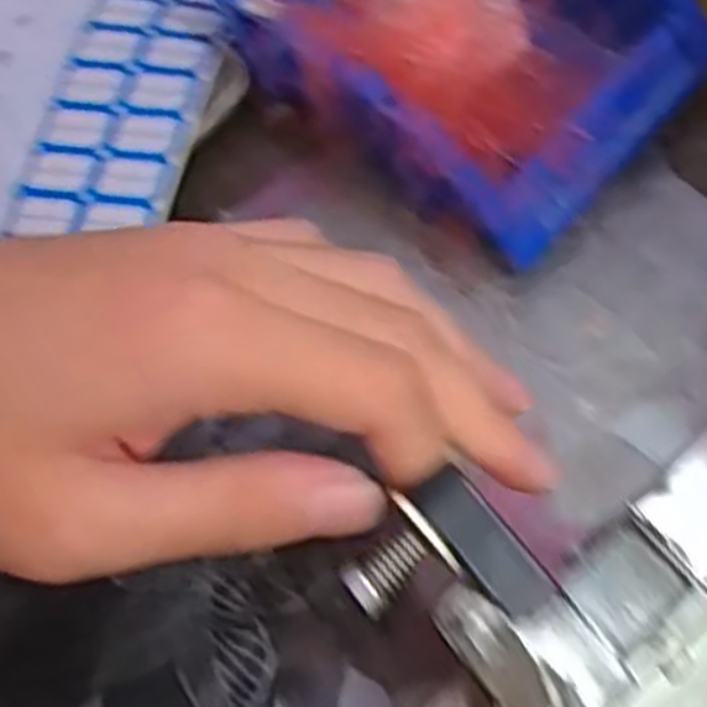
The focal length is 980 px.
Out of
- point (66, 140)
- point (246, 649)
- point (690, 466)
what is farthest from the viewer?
point (66, 140)

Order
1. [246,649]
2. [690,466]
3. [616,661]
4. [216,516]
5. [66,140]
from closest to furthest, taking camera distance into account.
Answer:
[616,661]
[216,516]
[690,466]
[246,649]
[66,140]

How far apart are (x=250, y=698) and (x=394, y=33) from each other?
8.74 inches

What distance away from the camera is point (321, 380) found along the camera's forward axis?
207mm

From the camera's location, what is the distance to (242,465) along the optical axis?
0.22m

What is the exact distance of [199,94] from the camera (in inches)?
15.60

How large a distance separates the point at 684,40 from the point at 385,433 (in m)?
0.22

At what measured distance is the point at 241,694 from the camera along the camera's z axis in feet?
1.10

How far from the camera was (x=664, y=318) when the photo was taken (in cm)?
34.6

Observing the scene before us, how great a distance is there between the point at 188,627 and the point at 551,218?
17.8cm

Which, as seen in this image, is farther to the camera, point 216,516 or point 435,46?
point 435,46

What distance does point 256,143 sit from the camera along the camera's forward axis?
0.40 meters

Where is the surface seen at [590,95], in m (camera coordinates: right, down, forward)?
(0.084, -0.092, 0.335)

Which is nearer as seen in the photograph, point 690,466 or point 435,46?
point 690,466

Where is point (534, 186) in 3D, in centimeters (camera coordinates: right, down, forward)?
(6.1, -5.7, 32.3)

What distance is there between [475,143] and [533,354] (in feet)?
0.27

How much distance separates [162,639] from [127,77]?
0.21 meters

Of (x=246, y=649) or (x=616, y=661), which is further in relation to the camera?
(x=246, y=649)

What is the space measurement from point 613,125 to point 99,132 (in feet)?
0.67

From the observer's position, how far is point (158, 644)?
1.140ft

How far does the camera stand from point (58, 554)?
8.35 inches

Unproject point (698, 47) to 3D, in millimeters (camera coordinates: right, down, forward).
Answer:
(128, -113, 339)

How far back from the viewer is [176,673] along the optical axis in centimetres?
34.3
